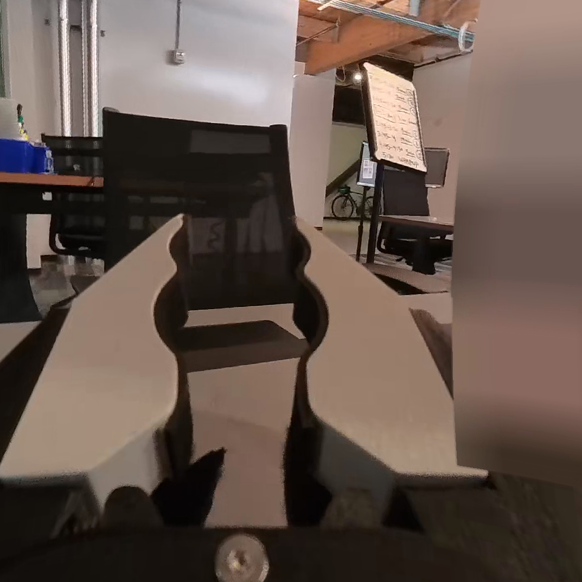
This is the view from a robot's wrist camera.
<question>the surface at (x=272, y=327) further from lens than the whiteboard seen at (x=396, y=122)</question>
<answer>nope</answer>
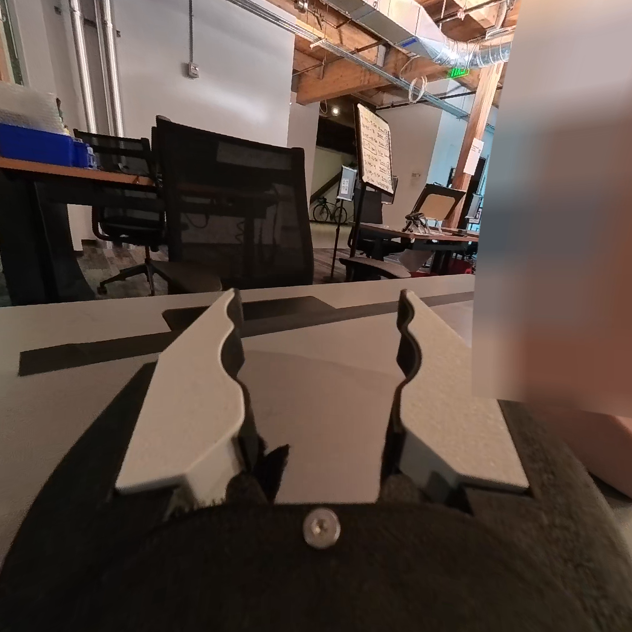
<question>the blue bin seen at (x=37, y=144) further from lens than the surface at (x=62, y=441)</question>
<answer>yep</answer>
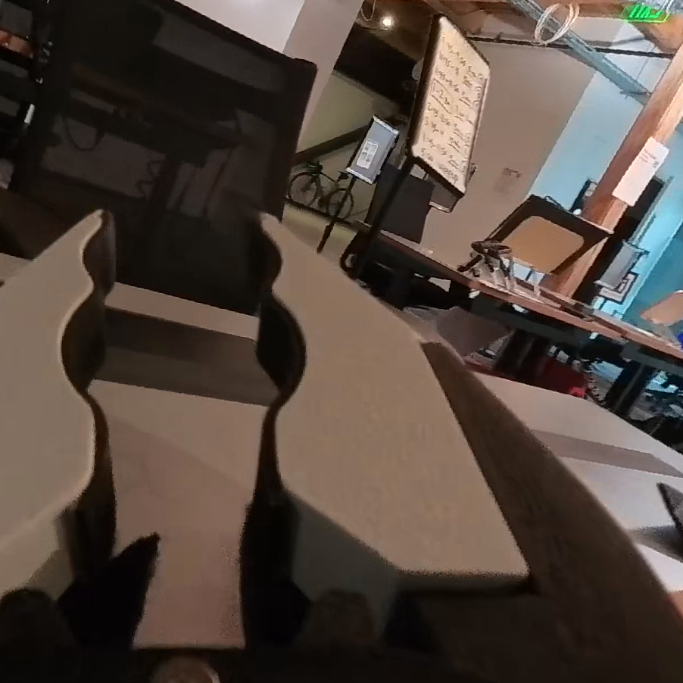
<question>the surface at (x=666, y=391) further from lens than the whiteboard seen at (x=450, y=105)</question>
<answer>yep</answer>
